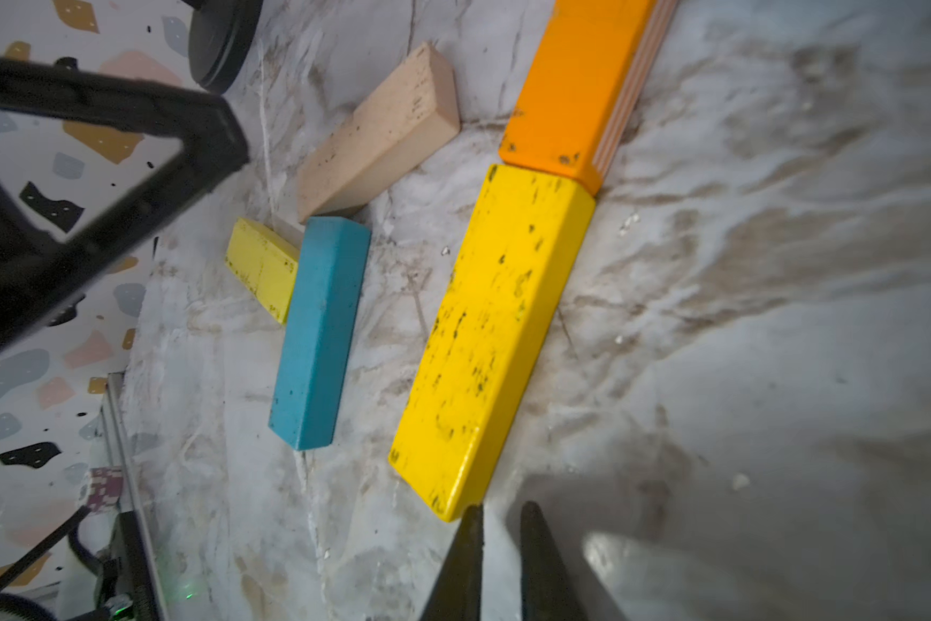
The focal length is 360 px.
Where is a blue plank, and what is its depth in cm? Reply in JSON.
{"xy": [334, 252], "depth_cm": 14.6}
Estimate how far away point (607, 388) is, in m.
0.09
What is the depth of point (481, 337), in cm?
9.7
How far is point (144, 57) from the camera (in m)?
0.37
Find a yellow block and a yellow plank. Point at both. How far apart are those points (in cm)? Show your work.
Yellow block: pixel (533, 208), depth ≈ 9.1 cm
Yellow plank: pixel (604, 36), depth ≈ 8.6 cm
Difference across the image ≈ 4.0 cm
Depth difference = 9.1 - 8.6 = 0.5 cm
Straight-line distance = sqrt(difference across the image^2 + depth difference^2) = sqrt(4.0^2 + 0.5^2) = 4.0 cm
